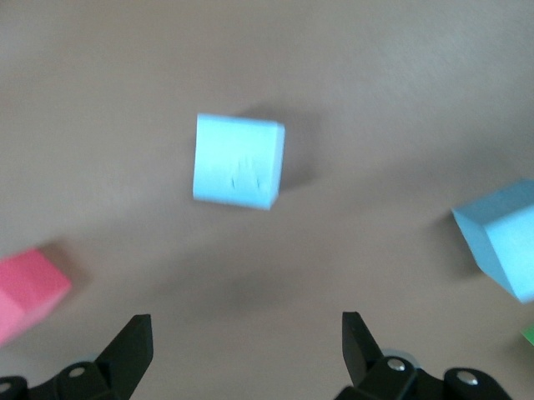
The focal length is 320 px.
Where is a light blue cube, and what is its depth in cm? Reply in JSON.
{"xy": [496, 224], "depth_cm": 22.2}
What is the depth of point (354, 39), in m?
0.260
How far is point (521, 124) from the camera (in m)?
0.255
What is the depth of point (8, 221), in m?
0.344
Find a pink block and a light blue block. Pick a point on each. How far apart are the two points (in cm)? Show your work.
Pink block: pixel (34, 287), depth ≈ 31.6 cm
Light blue block: pixel (239, 150), depth ≈ 23.1 cm
Gap in the image plane ≈ 24.3 cm
Depth gap = 31.6 - 23.1 = 8.5 cm
Straight-line distance = √(gap in the image plane² + depth gap²) = √(24.3² + 8.5²) = 25.7 cm
